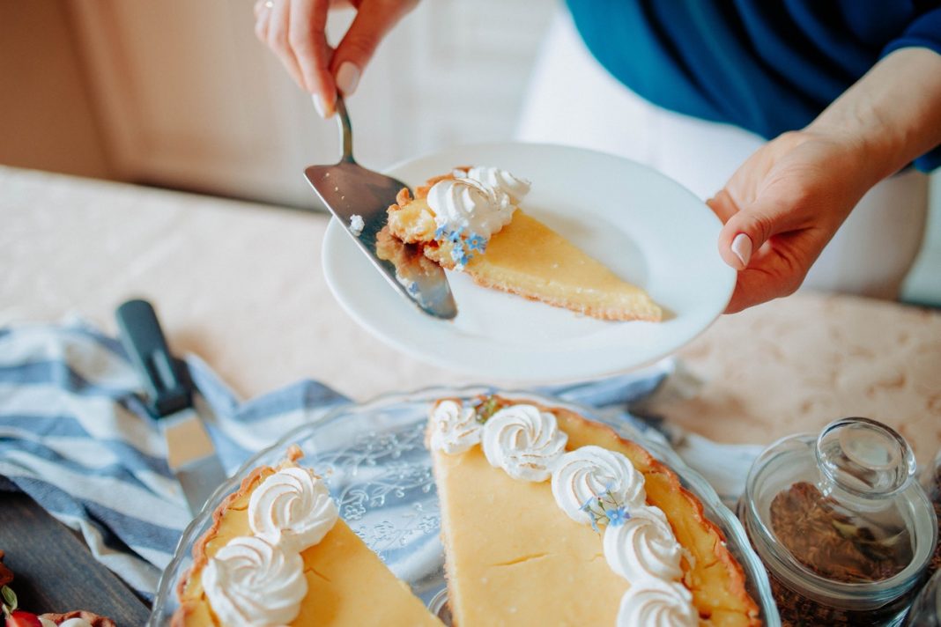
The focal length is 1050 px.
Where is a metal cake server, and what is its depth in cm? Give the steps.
Pixel: (372, 208)
Opposite edges: (337, 95), (445, 319)
Size in the image = √((445 - 337)² + (319 - 95)²) = 249 px
True size ≈ 12.8 cm
Distance from the camera = focal length · true size / size in the image = 1050 · 12.8 / 249 = 54.0 cm
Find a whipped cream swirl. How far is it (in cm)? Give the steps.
Pixel: (596, 481)
Opposite edges: (552, 483), (642, 478)
Size in the image = √((642 - 552)² + (483 - 478)²) = 90 px
True size ≈ 4.2 cm
Distance from the camera = focal length · true size / size in the image = 1050 · 4.2 / 90 = 49.0 cm
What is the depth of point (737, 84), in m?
0.700
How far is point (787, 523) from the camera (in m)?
0.484
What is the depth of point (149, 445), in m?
0.587
